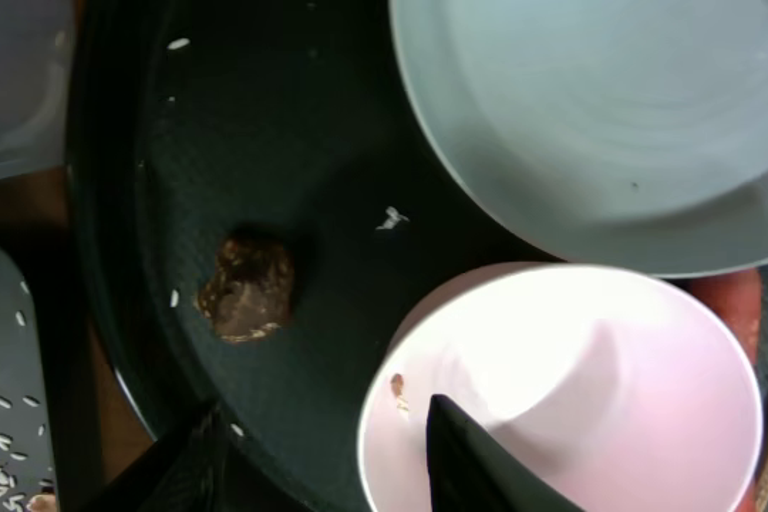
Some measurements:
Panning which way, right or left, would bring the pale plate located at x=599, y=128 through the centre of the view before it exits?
right

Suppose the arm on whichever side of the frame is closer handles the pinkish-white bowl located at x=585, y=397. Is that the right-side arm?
yes

